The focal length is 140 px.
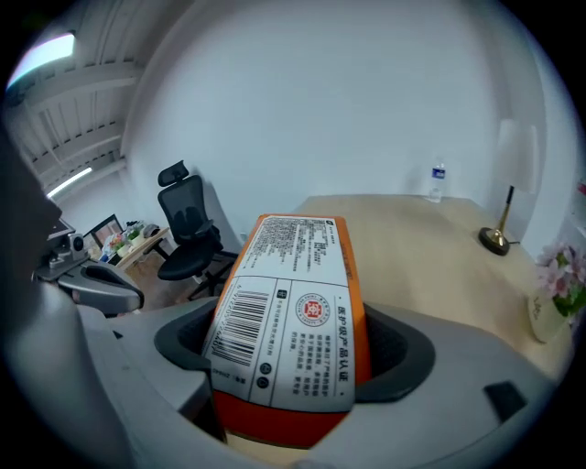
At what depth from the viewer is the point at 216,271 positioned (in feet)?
4.59

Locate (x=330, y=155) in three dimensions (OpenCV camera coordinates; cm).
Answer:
(19.7, -40.5, 64.7)

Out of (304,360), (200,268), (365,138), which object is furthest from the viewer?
(200,268)

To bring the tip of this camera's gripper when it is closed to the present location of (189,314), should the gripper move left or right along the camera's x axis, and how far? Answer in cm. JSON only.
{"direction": "left", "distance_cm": 4.4}

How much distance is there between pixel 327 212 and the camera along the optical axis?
587 millimetres

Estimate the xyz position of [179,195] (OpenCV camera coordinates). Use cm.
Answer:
(-96.9, -32.4, 97.0)

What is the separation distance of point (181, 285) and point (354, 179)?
2126 mm

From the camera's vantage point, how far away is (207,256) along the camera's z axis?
927mm

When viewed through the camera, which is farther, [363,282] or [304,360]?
[363,282]

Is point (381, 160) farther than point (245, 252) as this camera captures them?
Yes

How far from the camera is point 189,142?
0.92 metres

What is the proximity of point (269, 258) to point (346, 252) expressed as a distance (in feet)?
0.18

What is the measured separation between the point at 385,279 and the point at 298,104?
0.84 metres

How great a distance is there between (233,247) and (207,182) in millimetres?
703

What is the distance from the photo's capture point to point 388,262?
0.29m

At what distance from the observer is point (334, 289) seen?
0.235 feet

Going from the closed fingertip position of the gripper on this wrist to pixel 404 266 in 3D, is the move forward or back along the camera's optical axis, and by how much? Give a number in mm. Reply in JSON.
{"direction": "forward", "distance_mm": 165}

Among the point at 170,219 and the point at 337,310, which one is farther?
the point at 170,219

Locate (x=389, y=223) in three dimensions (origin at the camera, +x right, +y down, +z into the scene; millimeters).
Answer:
(334, -33, 422)

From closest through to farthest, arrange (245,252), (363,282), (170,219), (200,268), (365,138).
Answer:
(245,252)
(363,282)
(365,138)
(200,268)
(170,219)

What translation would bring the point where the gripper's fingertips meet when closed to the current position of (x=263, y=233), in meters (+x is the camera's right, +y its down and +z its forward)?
(-0.016, -0.053, 0.001)

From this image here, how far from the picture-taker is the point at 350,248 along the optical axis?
3.78 inches

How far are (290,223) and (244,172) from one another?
0.95m

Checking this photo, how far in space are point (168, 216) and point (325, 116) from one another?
1413 mm

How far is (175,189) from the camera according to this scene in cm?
94.2

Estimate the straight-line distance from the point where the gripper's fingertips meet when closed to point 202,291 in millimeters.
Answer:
1621

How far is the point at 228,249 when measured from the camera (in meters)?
1.47
